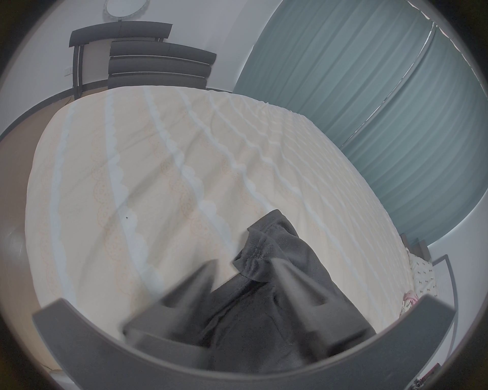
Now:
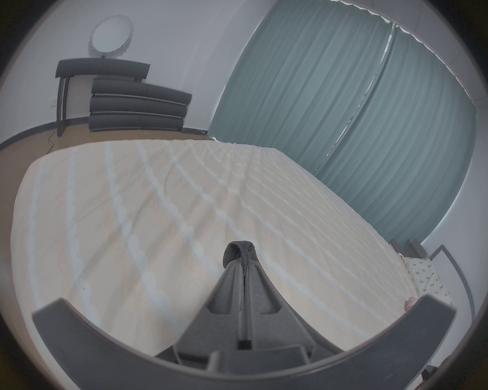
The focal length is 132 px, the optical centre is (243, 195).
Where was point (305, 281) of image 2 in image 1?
[337, 235]
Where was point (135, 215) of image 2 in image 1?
[186, 148]
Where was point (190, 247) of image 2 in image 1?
[243, 183]
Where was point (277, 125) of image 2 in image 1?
[307, 93]
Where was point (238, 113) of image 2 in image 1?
[266, 76]
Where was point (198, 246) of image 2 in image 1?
[251, 183]
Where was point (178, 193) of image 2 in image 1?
[225, 136]
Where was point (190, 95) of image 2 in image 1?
[214, 55]
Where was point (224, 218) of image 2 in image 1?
[270, 164]
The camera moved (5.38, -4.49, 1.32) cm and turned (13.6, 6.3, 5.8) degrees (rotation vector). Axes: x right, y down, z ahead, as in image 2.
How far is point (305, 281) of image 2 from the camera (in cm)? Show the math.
In image 1: (337, 235)
Lens distortion: too large to triangulate
Depth ≈ 19.4 cm
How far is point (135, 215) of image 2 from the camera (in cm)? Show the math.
In image 1: (186, 148)
Lens distortion: too large to triangulate
Depth ≈ 15.7 cm
